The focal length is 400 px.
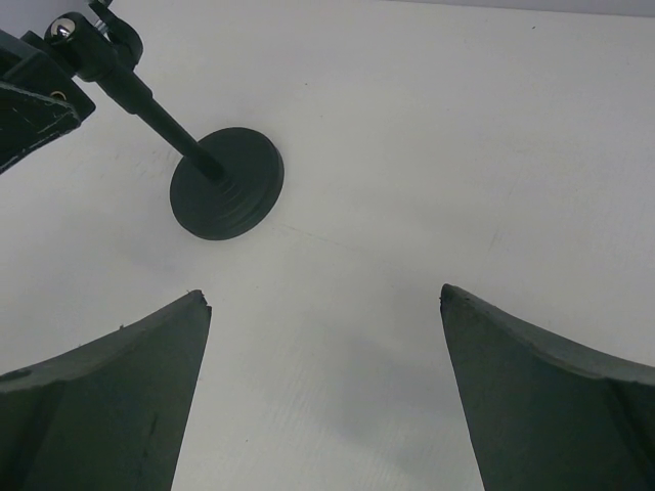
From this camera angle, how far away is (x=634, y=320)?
0.781ft

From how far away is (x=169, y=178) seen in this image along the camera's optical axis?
1.303 ft

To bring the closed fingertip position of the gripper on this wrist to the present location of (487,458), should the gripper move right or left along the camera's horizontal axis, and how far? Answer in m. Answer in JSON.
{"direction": "right", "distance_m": 0.045}

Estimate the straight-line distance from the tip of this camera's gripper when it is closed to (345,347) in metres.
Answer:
0.145

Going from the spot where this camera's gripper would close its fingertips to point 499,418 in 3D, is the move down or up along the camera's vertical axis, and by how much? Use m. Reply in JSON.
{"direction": "down", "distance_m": 0.025}

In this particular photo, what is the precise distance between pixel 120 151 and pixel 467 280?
38.4 cm

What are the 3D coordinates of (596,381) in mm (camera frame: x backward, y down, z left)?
(-64, 21, -43)

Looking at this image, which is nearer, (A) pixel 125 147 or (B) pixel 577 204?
(B) pixel 577 204

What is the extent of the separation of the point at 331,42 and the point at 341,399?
0.334 m

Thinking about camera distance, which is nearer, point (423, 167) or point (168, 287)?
point (423, 167)

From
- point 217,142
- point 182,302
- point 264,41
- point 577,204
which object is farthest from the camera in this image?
point 264,41

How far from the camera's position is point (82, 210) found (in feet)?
1.376

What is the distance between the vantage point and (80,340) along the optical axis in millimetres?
358

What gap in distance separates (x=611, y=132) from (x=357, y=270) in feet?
0.677

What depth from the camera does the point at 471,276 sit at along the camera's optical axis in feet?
0.905

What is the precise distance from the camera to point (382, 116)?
1.136 feet

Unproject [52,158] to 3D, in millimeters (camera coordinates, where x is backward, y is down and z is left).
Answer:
(-470, -110, 328)

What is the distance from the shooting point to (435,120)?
32.9 centimetres

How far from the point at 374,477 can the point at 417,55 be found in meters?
0.341

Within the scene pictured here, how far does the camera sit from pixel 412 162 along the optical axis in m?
0.321

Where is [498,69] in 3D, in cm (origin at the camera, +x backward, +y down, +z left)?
(-32.8, -15.1, -14.1)

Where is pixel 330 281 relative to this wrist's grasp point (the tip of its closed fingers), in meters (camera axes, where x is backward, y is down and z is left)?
(-0.156, 0.006, -0.002)

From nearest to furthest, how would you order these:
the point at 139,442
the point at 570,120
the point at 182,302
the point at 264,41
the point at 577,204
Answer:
the point at 139,442
the point at 182,302
the point at 577,204
the point at 570,120
the point at 264,41

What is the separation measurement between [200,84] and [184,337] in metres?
0.387

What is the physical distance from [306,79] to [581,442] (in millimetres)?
384

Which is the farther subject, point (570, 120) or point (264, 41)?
point (264, 41)

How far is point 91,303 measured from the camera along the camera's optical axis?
0.370 meters
